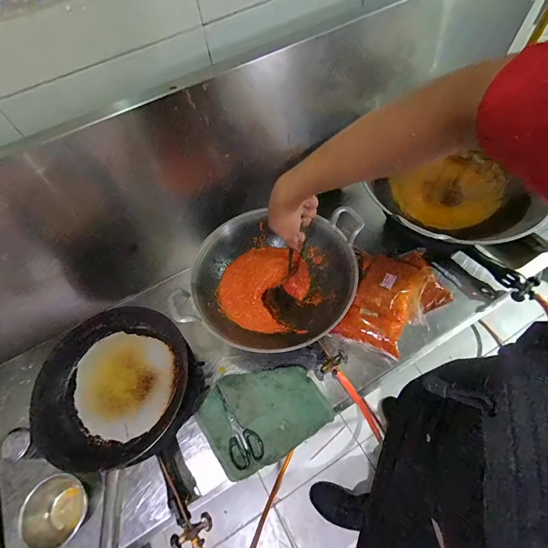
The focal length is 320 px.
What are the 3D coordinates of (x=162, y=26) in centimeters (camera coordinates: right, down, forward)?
(-20.4, -45.4, 57.9)

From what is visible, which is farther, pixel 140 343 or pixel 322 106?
pixel 322 106

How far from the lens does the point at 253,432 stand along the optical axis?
73.5 cm

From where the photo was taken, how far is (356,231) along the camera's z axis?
707 millimetres

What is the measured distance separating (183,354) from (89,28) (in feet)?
2.05

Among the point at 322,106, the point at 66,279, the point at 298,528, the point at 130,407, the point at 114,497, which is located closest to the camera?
the point at 114,497

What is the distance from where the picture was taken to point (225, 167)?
3.177 feet

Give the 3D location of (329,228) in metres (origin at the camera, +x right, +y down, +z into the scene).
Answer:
(0.132, -0.108, 0.751)

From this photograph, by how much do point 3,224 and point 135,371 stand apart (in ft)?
1.77

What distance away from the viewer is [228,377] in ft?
2.60

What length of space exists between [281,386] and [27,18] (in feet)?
2.73

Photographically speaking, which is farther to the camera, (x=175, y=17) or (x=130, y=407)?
(x=130, y=407)

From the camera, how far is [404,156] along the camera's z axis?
421 millimetres

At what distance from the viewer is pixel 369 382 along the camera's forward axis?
0.79 metres

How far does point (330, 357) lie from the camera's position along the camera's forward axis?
0.77 metres

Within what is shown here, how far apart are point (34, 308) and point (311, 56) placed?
3.240 feet

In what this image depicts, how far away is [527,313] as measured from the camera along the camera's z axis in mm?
1346

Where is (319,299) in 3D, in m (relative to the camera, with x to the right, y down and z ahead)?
(0.108, 0.061, 0.756)

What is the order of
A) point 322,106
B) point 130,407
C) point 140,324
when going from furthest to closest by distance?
point 322,106 > point 140,324 > point 130,407

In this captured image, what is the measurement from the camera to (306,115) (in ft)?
2.83

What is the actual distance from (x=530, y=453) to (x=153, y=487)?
0.76m

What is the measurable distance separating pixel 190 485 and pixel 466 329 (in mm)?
1246

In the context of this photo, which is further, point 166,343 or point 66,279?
point 66,279
